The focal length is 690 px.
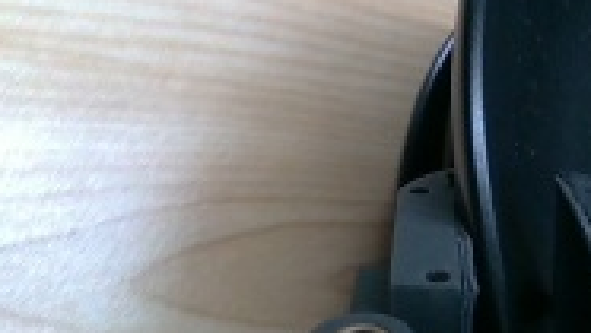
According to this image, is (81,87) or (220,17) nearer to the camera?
(81,87)

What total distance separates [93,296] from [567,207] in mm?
79

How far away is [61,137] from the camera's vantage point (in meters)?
0.133

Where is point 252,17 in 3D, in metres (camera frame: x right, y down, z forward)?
(-0.009, -0.034, 0.164)

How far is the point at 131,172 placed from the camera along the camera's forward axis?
0.446 feet

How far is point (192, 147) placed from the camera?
144 millimetres

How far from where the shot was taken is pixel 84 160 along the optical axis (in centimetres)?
13.3

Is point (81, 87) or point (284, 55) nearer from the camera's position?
point (81, 87)

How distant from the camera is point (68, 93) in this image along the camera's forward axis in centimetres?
13.7

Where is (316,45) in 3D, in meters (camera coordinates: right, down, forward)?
(0.006, -0.029, 0.170)

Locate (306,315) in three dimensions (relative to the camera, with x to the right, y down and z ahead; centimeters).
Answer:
(0.3, 3.0, 14.0)

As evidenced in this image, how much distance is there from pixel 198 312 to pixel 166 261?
0.011m

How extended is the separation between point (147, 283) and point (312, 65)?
66 mm

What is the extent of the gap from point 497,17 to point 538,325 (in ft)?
0.204

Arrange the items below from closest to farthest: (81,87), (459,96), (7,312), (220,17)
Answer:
(459,96), (7,312), (81,87), (220,17)

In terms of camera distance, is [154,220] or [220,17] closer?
[154,220]

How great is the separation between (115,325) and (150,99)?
0.146 feet

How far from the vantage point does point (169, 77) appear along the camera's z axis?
0.486 ft

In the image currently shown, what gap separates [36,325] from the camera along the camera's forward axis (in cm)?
11.9

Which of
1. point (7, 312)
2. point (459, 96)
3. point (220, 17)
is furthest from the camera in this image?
point (220, 17)

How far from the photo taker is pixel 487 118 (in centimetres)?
8.9

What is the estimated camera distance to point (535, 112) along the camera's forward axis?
0.126 m

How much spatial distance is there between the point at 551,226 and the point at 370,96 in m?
0.068
